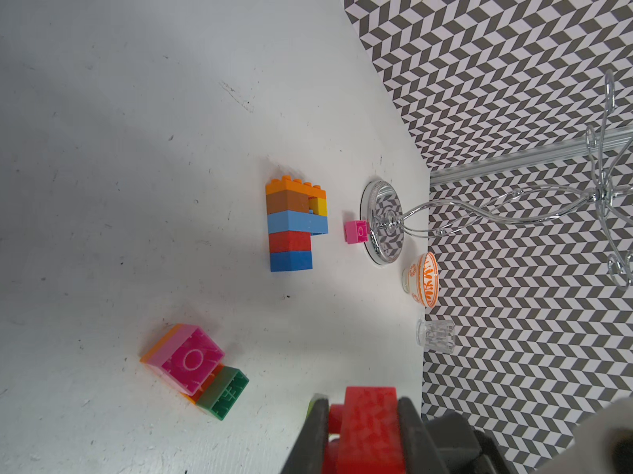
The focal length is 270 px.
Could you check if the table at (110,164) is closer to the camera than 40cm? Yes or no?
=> yes
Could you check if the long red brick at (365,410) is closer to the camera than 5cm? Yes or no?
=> no
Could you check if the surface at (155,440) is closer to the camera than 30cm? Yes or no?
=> yes
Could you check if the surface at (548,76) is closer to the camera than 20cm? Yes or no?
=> no
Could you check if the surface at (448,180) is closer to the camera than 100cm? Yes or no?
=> yes
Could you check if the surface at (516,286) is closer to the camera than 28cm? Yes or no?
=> no
